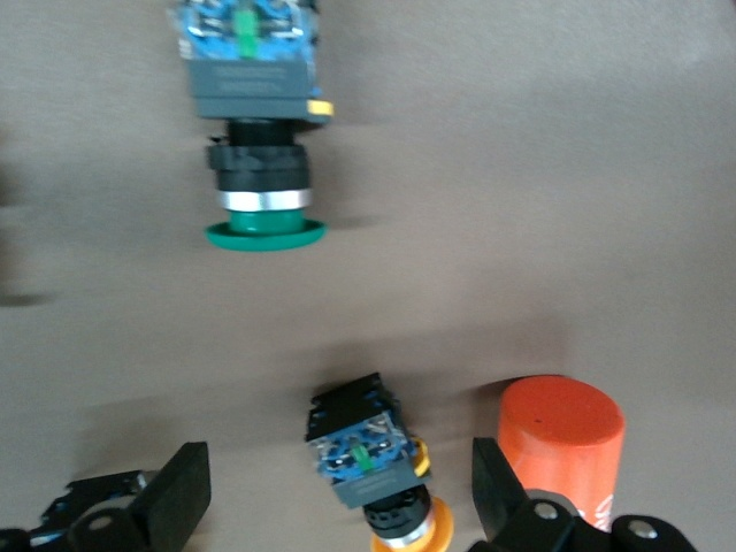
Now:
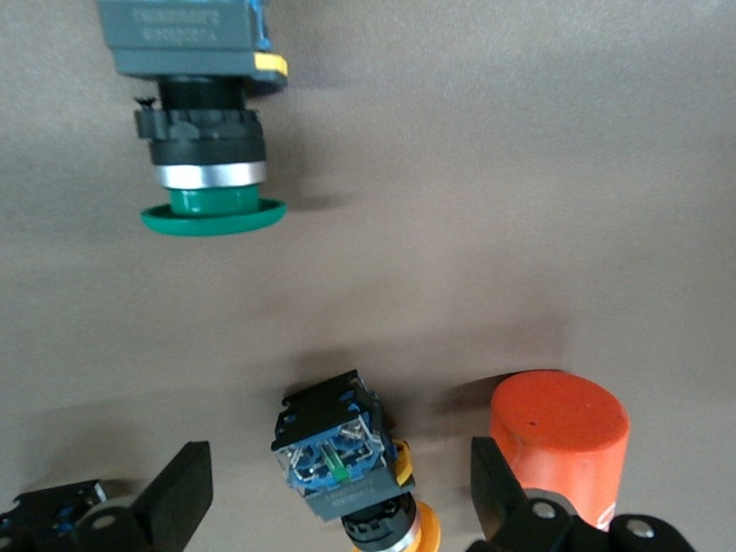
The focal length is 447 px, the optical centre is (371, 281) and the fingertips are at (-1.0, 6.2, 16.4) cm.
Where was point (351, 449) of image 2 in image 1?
[375, 442]
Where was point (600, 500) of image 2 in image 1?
[599, 491]
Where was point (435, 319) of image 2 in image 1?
[450, 326]
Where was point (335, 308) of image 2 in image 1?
[362, 315]
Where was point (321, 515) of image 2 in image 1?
[346, 503]
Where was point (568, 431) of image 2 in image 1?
[570, 428]
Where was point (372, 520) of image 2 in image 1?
[392, 509]
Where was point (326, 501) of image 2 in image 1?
[351, 490]
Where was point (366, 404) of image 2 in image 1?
[388, 402]
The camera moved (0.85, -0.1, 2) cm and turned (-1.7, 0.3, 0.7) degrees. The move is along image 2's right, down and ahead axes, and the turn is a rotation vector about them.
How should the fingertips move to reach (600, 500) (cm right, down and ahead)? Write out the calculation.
Match in image 1: (599, 491)
Lens distortion: small
Corrected for the turn = (599, 491) rotated by (1.7, -0.3, -0.7) degrees = (595, 472)
Disparity in y = 472 - 500 = -28 px
Pixels from centre = 472 - 281 = 191 px
Depth = (focal length * move down - pixels from centre * move ahead) / disparity = (447 * (-0.1) - 191 * 2) / (-28) = (-44.7 - 382) / (-28) = -426.7 / (-28) = 15.2 cm
Right of the camera ≈ 7.9 cm
Down from the camera ≈ 7.6 cm
From the fingertips = (right, down, depth) - fingertips = (7.9, 7.6, 15.2) - (-1.0, 6.2, 16.4) = (8.9, 1.4, -1.2) cm
Between the fingers? no
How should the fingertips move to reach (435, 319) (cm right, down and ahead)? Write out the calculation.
Match in image 1: (450, 326)
Lens distortion: small
Corrected for the turn = (450, 326) rotated by (1.7, -0.3, -0.7) degrees = (448, 312)
Disparity in x = 448 - 435 = 13 px
Pixels from centre = 448 - 371 = 77 px
Depth = (focal length * move right - pixels from centre * move ahead) / disparity = (447 * 0.85 - 77 * 2) / 13 = (379.95 - 154) / 13 = 225.95 / 13 = 17.4 cm
Right of the camera = (x - centre x) * depth / focal length = (435 - 371) * 17.4 / 447 = 2.5 cm
Down from the camera = (y - centre y) * depth / focal length = (319 - 281) * 17.4 / 447 = 1.5 cm
From the fingertips = (right, down, depth) - fingertips = (2.5, 1.5, 17.4) - (-1.0, 6.2, 16.4) = (3.5, -4.7, 1.0) cm
Between the fingers? no
